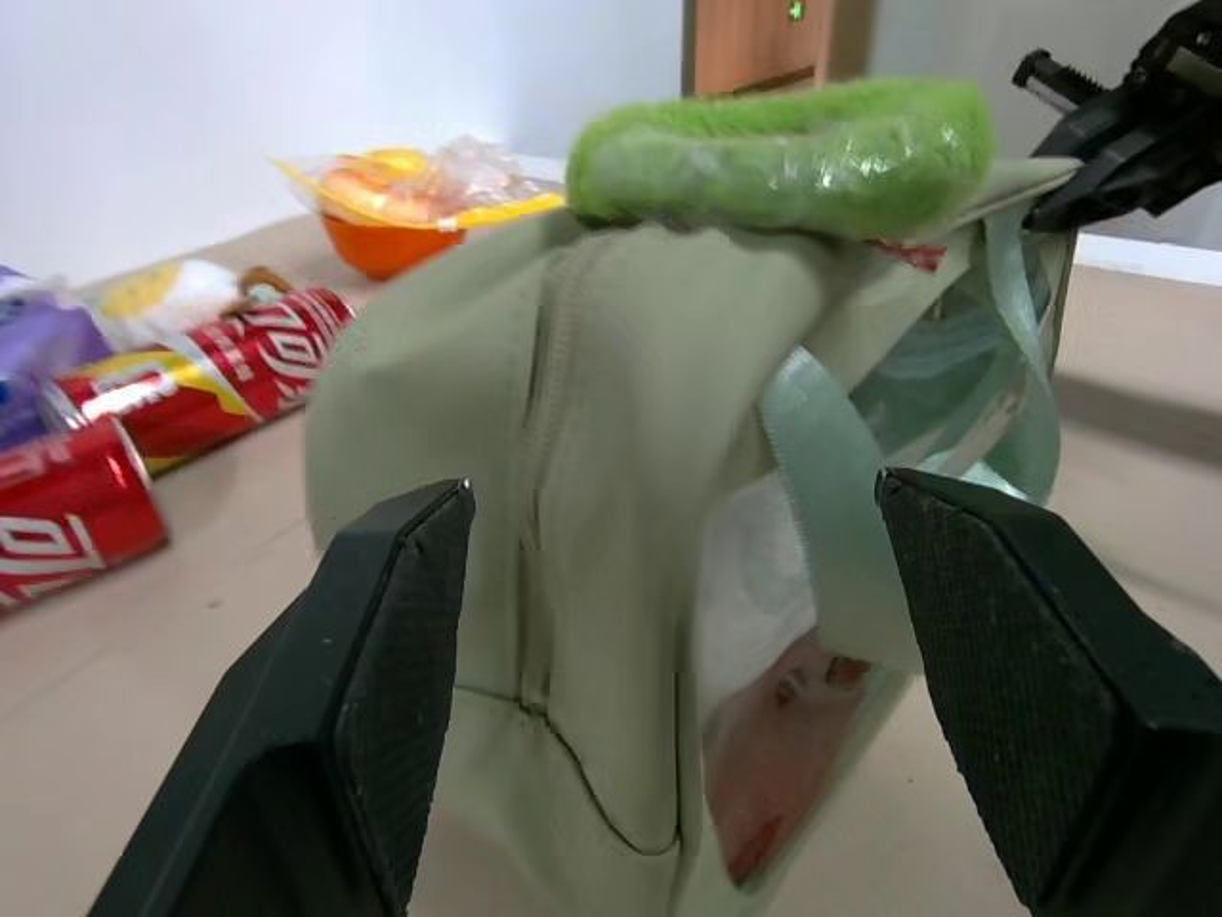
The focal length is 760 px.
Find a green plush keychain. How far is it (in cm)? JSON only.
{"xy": [863, 161], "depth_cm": 12.1}
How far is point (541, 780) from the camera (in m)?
0.141
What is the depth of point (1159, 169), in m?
0.227
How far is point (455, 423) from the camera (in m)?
0.123
